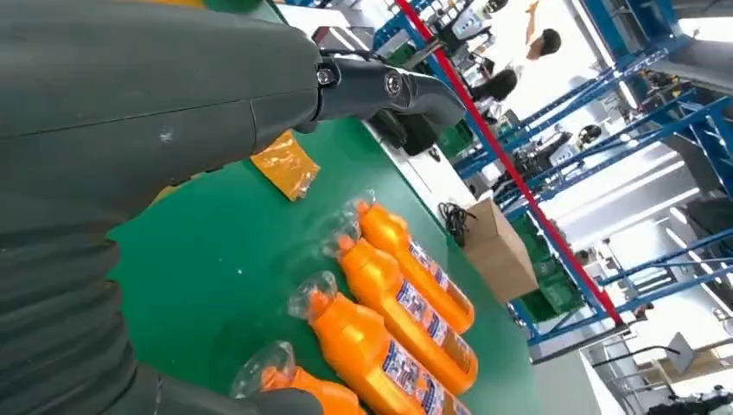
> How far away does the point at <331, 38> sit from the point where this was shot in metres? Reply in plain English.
It's about 0.896 m away.
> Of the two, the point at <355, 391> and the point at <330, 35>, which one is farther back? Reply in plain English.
The point at <330, 35> is farther.
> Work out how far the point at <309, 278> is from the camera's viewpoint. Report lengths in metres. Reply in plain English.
0.422 m.
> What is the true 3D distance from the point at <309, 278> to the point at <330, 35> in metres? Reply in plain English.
Estimated: 0.702 m.
